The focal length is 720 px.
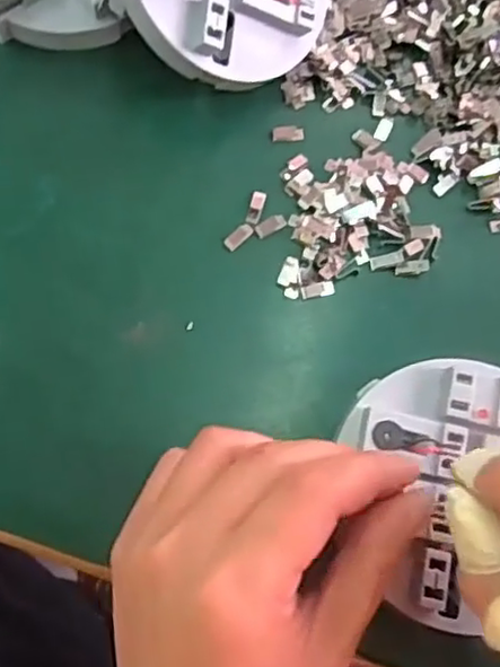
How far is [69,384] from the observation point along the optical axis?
0.969ft

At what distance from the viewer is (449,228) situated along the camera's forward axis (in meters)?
0.333

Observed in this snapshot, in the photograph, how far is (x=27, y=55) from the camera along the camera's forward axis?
33.0 centimetres

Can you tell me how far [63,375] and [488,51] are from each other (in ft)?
0.788

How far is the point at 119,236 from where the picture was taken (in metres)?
0.313

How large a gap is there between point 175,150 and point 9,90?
0.270ft

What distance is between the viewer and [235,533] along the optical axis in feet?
0.717

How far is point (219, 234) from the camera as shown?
1.041 feet

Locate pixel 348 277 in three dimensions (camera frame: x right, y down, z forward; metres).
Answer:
(0.043, -0.025, 0.320)

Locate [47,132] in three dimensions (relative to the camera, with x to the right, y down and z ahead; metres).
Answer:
(-0.092, -0.092, 0.322)

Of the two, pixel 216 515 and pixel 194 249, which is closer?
pixel 216 515

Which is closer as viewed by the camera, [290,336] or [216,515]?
[216,515]

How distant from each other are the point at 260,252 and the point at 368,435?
92 millimetres

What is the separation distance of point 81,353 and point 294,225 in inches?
4.30

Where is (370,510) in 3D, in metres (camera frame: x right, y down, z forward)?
(0.039, 0.058, 0.240)

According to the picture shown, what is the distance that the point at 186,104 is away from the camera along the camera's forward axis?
332mm

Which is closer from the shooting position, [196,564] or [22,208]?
[196,564]

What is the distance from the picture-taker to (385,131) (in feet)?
1.124

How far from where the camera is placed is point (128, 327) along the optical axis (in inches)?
11.95

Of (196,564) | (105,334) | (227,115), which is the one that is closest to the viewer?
(196,564)

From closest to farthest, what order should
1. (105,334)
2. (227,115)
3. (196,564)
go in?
1. (196,564)
2. (105,334)
3. (227,115)

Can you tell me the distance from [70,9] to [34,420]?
187 mm

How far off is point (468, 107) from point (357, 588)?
22.5cm
